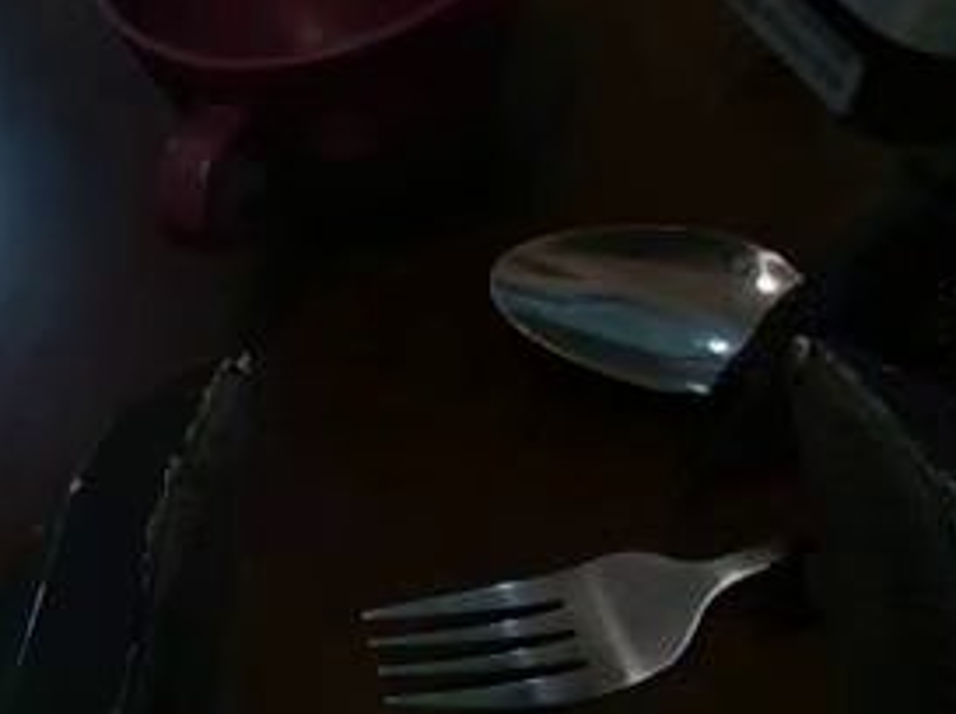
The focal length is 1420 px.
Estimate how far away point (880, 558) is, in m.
0.088
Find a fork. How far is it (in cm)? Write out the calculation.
Location: (562, 638)
Endpoints: (383, 676), (714, 600)
Size in pixels = sqrt((714 - 383)^2 + (676 - 600)^2) = 340 px
Physical size ≈ 5.6 cm
Depth = focal length * physical size / size in pixels = 1420 * 5.6 / 340 = 23.4 cm
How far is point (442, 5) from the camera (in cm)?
25.7
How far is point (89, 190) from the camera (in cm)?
33.2
